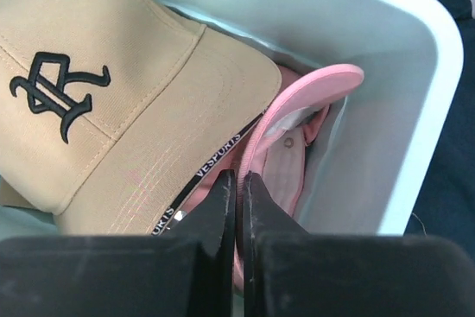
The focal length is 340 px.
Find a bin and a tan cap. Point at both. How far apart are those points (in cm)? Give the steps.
Bin: pixel (298, 1), depth ≈ 17.3 cm
Tan cap: pixel (108, 95), depth ≈ 18.0 cm
Offset in the image plane ≈ 11.1 cm
Depth offset = 18.0 - 17.3 = 0.7 cm
Total distance = sqrt(offset in the image plane^2 + depth offset^2) = sqrt(11.1^2 + 0.7^2) = 11.1 cm
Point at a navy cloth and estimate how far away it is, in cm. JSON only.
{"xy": [471, 203], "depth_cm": 27.9}
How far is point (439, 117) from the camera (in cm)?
14.5
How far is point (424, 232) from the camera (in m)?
0.28
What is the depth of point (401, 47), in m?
0.16
